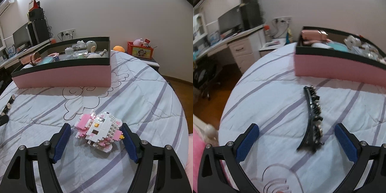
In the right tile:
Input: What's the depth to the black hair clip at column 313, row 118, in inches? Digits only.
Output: 4.0
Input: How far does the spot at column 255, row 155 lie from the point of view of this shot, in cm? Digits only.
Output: 8.7
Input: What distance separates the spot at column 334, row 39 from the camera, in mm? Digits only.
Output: 264
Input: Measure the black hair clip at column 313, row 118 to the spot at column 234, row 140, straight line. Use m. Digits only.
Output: 0.111
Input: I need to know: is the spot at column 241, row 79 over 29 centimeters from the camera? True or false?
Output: false
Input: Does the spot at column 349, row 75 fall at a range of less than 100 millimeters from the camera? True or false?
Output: false
